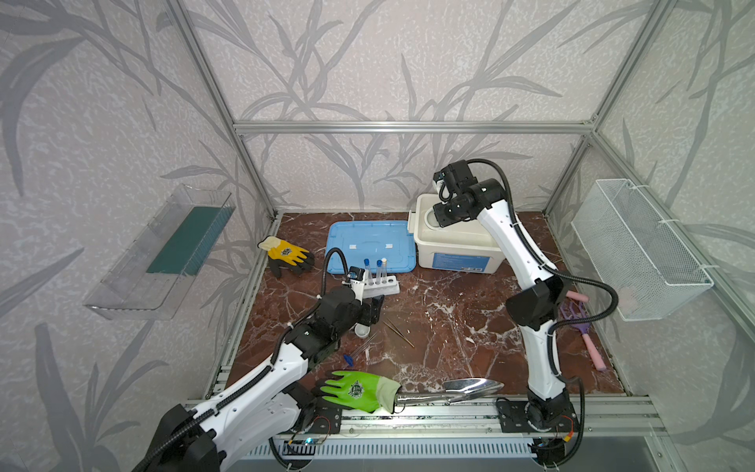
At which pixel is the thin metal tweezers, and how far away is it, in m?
(396, 329), 0.903 m
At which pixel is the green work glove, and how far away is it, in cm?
(370, 392), 78.6 cm
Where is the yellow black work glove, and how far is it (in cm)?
(282, 256), 106.7 cm
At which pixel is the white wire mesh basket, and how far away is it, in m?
(643, 266), 0.652 m
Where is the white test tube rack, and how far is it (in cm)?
(382, 285), 97.2 cm
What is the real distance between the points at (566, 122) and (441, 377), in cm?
91.4
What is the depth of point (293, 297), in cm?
99.1
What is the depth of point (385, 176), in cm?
115.9
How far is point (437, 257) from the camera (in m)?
0.975
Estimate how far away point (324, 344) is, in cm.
58.9
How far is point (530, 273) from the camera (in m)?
0.548
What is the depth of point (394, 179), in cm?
117.4
